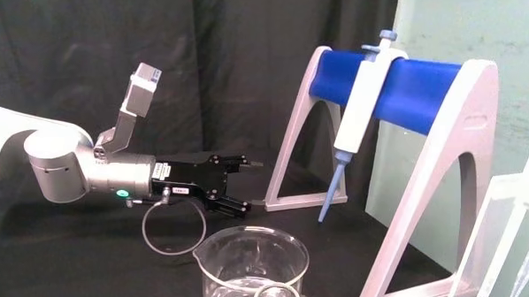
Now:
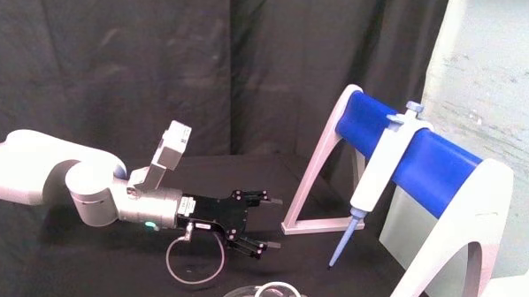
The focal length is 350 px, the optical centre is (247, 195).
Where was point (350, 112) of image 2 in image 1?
[323, 71]
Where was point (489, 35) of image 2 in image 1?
[441, 12]
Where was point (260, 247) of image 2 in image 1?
[244, 206]
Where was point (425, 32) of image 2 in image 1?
[381, 17]
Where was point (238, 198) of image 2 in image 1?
[216, 162]
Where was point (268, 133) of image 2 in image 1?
[240, 128]
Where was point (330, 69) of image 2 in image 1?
[296, 58]
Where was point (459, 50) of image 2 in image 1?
[416, 33]
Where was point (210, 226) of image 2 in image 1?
[188, 190]
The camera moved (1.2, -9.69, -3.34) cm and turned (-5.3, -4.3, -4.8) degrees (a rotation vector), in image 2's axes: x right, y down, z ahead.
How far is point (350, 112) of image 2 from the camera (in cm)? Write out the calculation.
In image 1: (323, 71)
Lens distortion: small
Corrected for the turn = (323, 71) rotated by (5.3, 4.3, 4.8) degrees = (367, 39)
Parallax in y = 39 - 112 = -73 px
Pixels from centre = 39 - 195 = -156 px
Depth = (focal length · move down - pixels from centre · move ahead) / parallax = (350 · (-9.69) - (-156) · (-3.34)) / (-73) = (-3391.5 - 521.04) / (-73) = -3912.54 / (-73) = 53.6 cm
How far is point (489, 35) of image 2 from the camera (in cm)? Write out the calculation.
In image 1: (441, 12)
Lens distortion: small
Corrected for the turn = (441, 12) rotated by (5.3, 4.3, 4.8) degrees = (507, -22)
Parallax in y = -22 - 35 = -57 px
Pixels from centre = -22 - 195 = -217 px
Depth = (focal length · move down - pixels from centre · move ahead) / parallax = (350 · (-9.69) - (-217) · (-3.34)) / (-57) = (-3391.5 - 724.78) / (-57) = -4116.28 / (-57) = 72.2 cm
